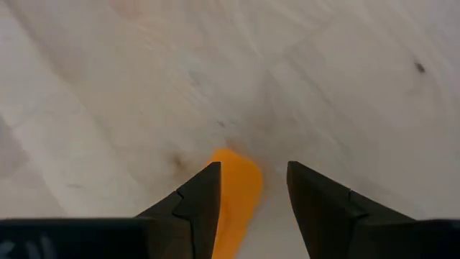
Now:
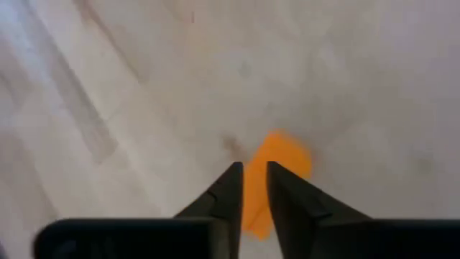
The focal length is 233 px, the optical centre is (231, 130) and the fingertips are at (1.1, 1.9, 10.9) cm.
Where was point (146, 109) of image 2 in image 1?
[72, 116]
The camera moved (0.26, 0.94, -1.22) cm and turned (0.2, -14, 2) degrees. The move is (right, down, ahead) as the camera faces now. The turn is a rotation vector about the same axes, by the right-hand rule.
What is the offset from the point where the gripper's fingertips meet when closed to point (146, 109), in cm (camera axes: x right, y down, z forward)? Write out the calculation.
In image 1: (72, 116)
Lens distortion: small
Corrected for the turn = (72, 116) rotated by (-0.2, 14, -2) degrees = (144, 122)
Disparity in y = 122 − 109 = 13 px
Pixels from centre = 122 − 130 = -8 px
Depth = (focal length × move down − pixels from centre × move ahead) ÷ disparity = (233 × 0.94 − (-8) × (-1.22)) ÷ 13 = (219.02 − 9.76) ÷ 13 = 209.26 ÷ 13 = 16.1 cm
Right of the camera = (x − centre x) × depth ÷ focal length = (146 − 231) × 16.1 ÷ 233 = -5.9 cm
Down from the camera = (y − centre y) × depth ÷ focal length = (109 − 130) × 16.1 ÷ 233 = -1.5 cm
From the fingertips = (right, down, depth) − fingertips = (-5.9, -1.5, 16.1) − (1.1, 1.9, 10.9) = (-7.0, -3.4, 5.2) cm
Would the fingertips close on that exact spot? no
